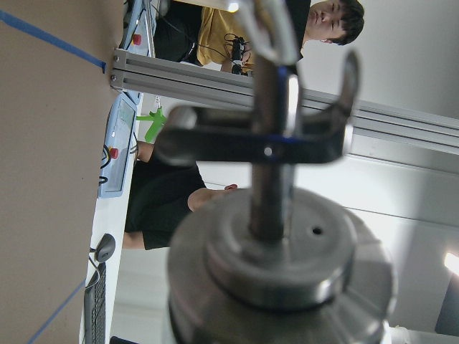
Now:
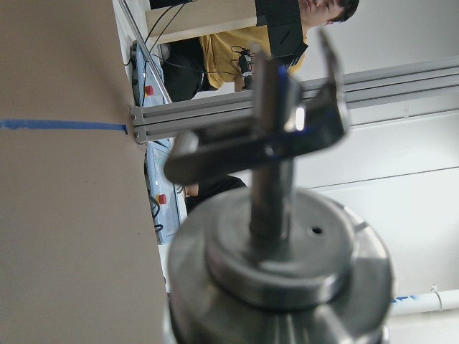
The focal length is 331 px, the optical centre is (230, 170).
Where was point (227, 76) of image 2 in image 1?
[217, 56]
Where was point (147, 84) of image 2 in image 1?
[137, 32]
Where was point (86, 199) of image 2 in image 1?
[40, 123]
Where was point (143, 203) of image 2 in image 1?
[96, 150]
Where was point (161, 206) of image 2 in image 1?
[111, 159]
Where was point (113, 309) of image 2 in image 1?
[32, 246]
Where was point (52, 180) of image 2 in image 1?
[11, 89]
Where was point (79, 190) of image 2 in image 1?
[36, 111]
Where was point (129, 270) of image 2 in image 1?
[60, 212]
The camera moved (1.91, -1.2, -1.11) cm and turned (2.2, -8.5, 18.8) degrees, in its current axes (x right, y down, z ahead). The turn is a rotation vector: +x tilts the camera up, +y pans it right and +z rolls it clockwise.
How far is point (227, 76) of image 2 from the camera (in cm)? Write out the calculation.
In image 1: (217, 56)
Lens distortion: small
With the camera's turn undone = (217, 56) rotated by (-2.2, 8.5, -18.8) degrees = (232, 72)
Parallax in x = 232 − 227 = 5 px, too small to triangulate
Estimated depth ≈ 163.1 cm
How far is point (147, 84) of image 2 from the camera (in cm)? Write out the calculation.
In image 1: (137, 32)
Lens distortion: small
With the camera's turn undone = (137, 32) rotated by (-2.2, 8.5, -18.8) degrees = (153, 79)
Parallax in x = 153 − 147 = 6 px, too small to triangulate
Estimated depth ≈ 100.3 cm
